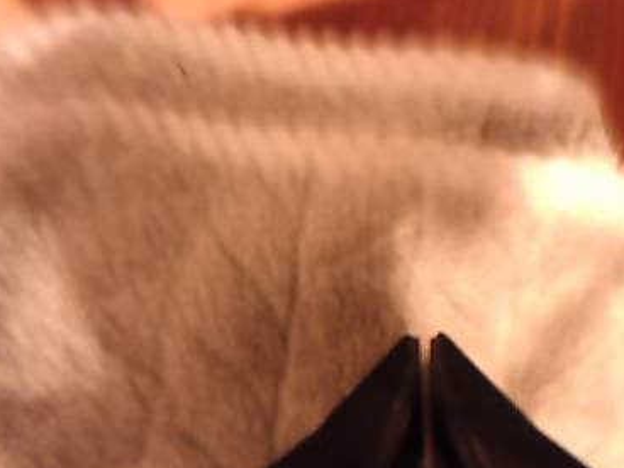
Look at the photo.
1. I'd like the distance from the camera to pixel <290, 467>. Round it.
Pixel <290, 467> lies at roughly 4 inches from the camera.
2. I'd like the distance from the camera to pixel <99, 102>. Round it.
Pixel <99, 102> lies at roughly 7 inches from the camera.
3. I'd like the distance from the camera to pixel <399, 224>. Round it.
Pixel <399, 224> lies at roughly 7 inches from the camera.
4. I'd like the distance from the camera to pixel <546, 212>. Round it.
Pixel <546, 212> lies at roughly 7 inches from the camera.
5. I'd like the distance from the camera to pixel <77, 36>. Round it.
Pixel <77, 36> lies at roughly 7 inches from the camera.
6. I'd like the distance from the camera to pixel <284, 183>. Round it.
Pixel <284, 183> lies at roughly 7 inches from the camera.
